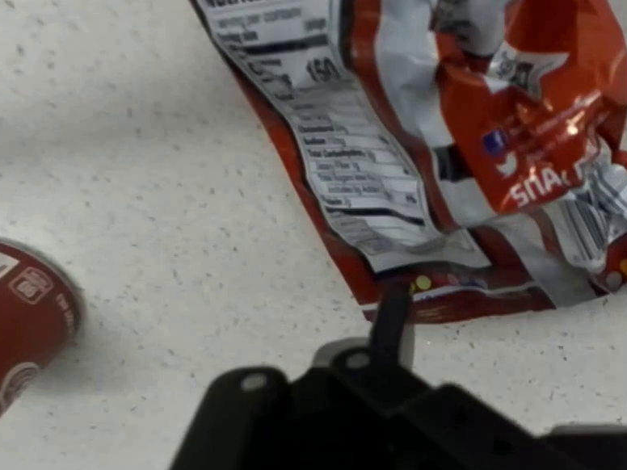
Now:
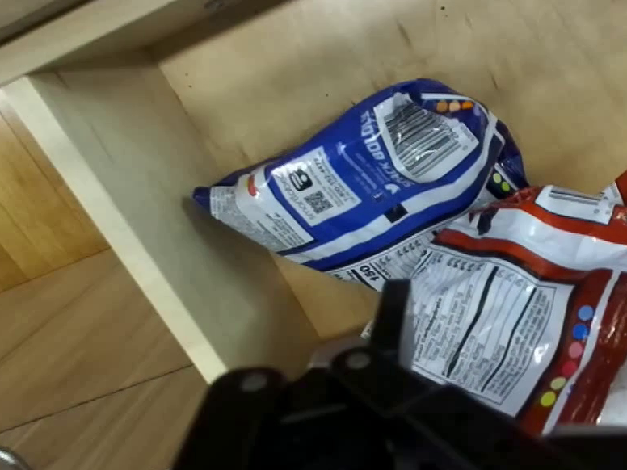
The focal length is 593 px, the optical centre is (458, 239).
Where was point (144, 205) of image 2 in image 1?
out of view
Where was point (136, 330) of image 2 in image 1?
out of view
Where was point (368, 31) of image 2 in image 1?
out of view
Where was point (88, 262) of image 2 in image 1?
out of view
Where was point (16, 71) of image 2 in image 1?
out of view
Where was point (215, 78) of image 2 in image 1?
out of view
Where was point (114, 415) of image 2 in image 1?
out of view
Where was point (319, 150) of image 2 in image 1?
out of view
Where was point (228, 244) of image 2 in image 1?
out of view
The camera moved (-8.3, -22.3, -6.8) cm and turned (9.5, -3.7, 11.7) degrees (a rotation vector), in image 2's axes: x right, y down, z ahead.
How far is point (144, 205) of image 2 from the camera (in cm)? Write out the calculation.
In image 1: out of view, so can't triangulate
Estimated depth ≈ 26.2 cm
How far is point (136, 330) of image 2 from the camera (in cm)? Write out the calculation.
In image 1: out of view, so can't triangulate
Estimated depth ≈ 54.0 cm
